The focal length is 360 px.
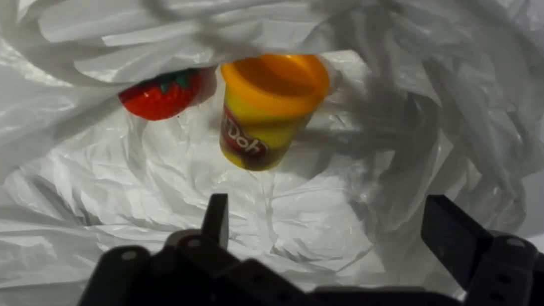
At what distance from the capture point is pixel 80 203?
0.269 m

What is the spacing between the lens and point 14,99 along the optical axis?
0.395 feet

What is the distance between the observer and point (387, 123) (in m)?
0.202

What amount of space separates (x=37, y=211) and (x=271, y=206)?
0.174 metres

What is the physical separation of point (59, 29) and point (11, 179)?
0.620 ft

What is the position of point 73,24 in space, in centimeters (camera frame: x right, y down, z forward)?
(-6.7, -4.4, 12.2)

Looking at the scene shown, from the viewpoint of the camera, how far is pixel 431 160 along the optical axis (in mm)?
191

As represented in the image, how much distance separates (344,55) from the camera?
0.610 ft

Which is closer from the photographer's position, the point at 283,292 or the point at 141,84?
the point at 283,292

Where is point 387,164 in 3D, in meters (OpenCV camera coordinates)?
(0.066, 0.006, 0.211)

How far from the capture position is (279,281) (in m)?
0.090

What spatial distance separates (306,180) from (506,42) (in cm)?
13.4

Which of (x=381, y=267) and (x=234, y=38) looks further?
(x=381, y=267)

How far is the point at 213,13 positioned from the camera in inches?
4.63

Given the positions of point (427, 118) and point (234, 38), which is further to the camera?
point (427, 118)

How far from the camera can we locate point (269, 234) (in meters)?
0.266

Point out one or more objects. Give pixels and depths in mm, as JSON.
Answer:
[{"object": "tub", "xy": [269, 119], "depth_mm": 163}, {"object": "bag", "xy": [28, 104], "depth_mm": 121}]

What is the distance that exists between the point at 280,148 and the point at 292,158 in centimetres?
4.1
